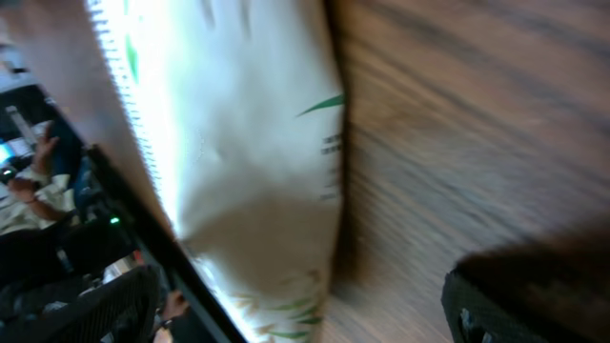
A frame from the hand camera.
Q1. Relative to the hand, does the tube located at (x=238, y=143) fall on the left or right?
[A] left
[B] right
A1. A

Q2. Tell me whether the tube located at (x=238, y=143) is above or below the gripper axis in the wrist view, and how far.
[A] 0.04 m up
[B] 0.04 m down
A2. A

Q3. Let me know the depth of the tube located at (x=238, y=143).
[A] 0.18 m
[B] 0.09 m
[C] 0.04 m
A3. B

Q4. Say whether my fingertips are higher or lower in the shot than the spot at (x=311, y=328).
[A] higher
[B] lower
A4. A

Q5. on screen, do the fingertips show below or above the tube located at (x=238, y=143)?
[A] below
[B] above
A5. A

